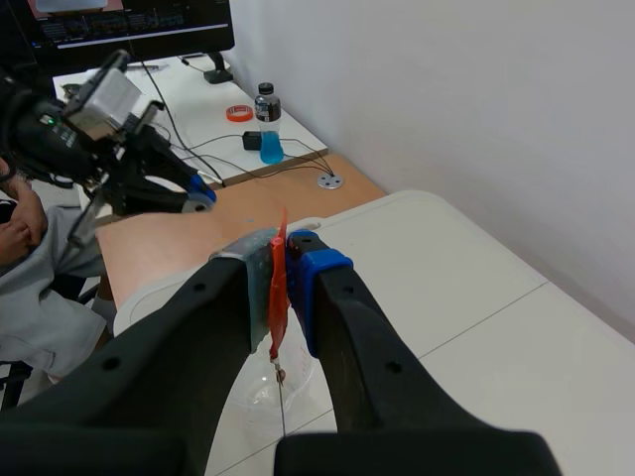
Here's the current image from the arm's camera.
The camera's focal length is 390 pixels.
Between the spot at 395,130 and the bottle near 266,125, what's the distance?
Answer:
It comes to 14.2 inches.
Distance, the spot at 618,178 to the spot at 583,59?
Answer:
Just about 7.0 inches.
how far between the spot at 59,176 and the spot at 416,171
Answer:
approx 29.4 inches
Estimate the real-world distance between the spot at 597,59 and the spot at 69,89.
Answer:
Close to 64.2 inches.
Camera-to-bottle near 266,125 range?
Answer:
Close to 42.0 inches.
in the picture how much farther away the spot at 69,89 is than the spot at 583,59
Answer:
35.1 inches farther.
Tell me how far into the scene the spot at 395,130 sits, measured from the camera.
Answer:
About 36.7 inches.
